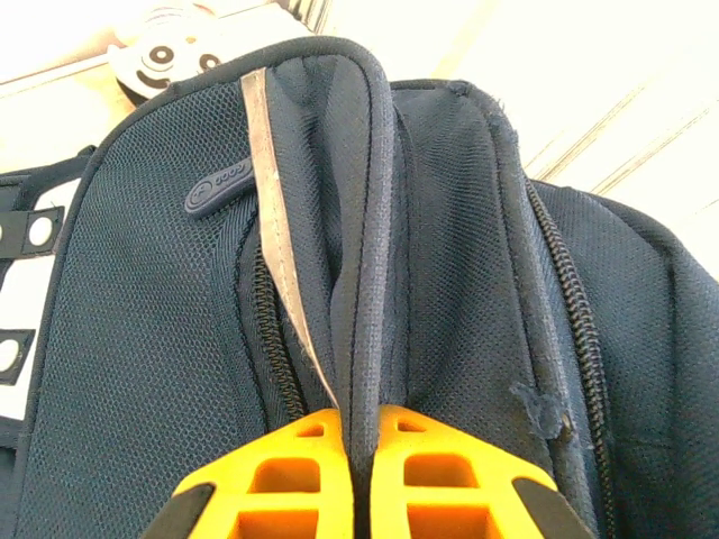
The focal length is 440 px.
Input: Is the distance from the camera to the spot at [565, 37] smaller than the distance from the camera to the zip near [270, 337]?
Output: no
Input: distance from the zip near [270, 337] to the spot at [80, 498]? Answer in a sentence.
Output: distance from the zip near [270, 337] to the spot at [80, 498] is roughly 6.8 cm
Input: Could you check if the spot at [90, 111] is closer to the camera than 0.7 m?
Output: yes
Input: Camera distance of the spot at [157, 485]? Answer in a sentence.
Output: Along the camera's viewing axis, the spot at [157, 485] is 10.8 cm out.
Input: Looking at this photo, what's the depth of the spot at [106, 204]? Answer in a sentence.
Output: From the lens, the spot at [106, 204] is about 12.8 cm away.
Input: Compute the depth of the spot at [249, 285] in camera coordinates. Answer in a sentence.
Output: The camera is separated from the spot at [249, 285] by 10.9 cm.
